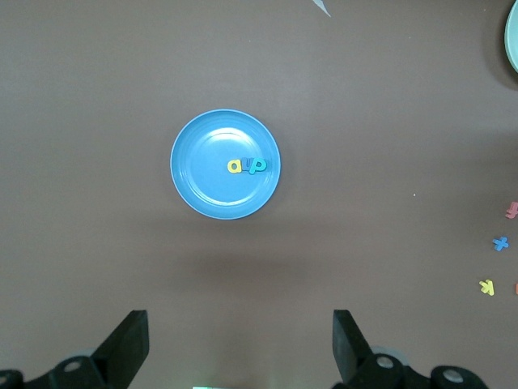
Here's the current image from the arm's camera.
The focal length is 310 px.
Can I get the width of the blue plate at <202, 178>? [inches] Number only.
7.8
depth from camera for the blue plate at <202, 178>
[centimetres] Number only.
58.2
